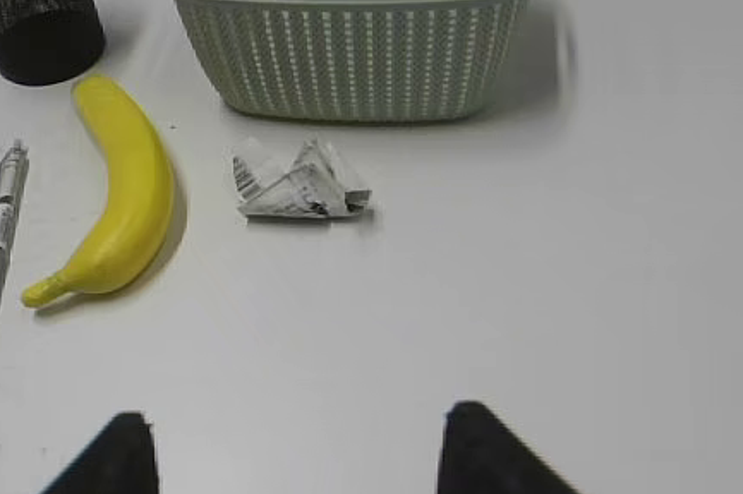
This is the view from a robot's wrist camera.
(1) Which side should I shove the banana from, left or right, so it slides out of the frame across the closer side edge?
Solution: Right
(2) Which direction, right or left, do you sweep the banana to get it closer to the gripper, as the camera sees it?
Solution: Right
